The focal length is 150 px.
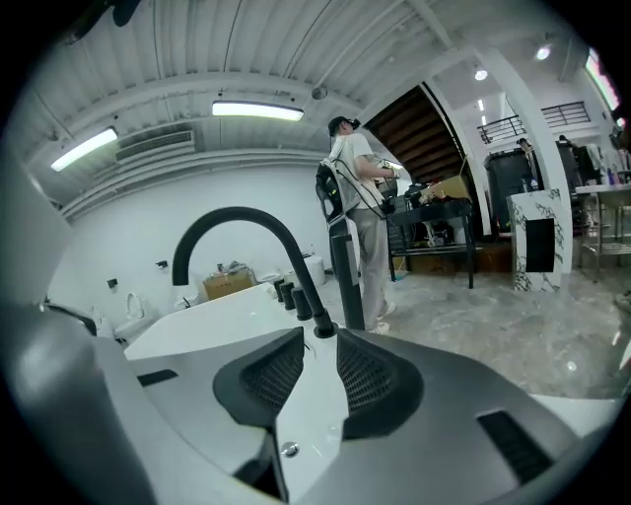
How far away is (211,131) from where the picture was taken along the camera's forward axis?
6.975ft

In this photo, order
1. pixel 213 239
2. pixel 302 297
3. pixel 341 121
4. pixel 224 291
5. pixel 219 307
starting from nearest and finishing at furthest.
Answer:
pixel 302 297, pixel 219 307, pixel 341 121, pixel 224 291, pixel 213 239

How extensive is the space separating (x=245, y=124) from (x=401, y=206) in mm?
3518

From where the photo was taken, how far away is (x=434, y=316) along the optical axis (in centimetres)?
115.1

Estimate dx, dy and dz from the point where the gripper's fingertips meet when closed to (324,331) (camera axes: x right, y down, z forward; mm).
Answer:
(29, 136, 223)

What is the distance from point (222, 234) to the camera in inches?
112.34

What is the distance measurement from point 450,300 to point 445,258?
0.976 m

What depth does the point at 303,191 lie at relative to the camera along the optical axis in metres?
3.887

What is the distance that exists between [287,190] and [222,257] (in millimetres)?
2258

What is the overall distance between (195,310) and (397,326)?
1677mm

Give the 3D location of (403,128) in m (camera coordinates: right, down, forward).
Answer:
(2.150, -3.016, 2.700)

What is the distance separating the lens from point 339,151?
3.460 feet

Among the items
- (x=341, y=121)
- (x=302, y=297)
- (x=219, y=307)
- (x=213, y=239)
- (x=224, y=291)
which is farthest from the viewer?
(x=213, y=239)

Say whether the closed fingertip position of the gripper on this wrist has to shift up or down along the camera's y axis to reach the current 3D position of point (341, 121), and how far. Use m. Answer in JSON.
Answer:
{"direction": "up", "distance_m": 1.275}

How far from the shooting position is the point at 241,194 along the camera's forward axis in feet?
10.138

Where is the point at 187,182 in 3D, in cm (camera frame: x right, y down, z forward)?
(-281.0, -152.7, 251.4)

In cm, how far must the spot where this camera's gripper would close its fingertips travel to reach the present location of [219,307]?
102.3

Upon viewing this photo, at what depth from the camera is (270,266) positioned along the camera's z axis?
3.300 m

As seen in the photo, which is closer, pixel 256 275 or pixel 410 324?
pixel 410 324

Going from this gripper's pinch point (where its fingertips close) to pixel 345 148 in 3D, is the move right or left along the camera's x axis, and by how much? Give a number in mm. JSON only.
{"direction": "right", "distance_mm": 246}

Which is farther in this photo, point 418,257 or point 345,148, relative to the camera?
point 418,257

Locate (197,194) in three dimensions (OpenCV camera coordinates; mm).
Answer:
(-2559, -1250, 2630)

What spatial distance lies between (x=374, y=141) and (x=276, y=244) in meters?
3.994

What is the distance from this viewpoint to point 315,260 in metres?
3.177

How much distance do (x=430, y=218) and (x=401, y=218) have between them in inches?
15.73

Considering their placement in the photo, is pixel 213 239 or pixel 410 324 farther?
pixel 213 239

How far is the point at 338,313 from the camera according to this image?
74.33 inches
